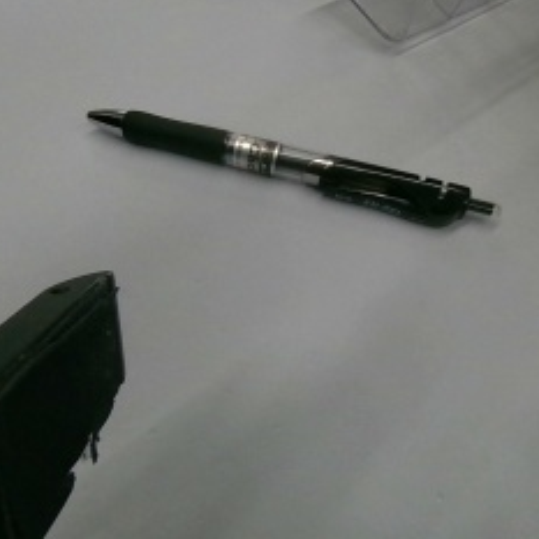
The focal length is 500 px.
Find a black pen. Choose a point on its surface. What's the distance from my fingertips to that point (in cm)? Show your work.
Where the fingertips would meet: at (332, 295), depth ≈ 11.4 cm
Black pen: at (290, 165), depth ≈ 17.6 cm
Forward = object depth − fingertip depth = 17.6 − 11.4 = 6.2 cm
Right of the fingertips ≈ -0.9 cm
Down from the fingertips ≈ -4.1 cm
Straight-line distance = √(forward² + right² + down²) = √(6.2² + (-0.9)² + (-4.1)²) = 7.5 cm
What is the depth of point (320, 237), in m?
0.166
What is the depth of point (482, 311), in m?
0.152
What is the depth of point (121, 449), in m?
0.123
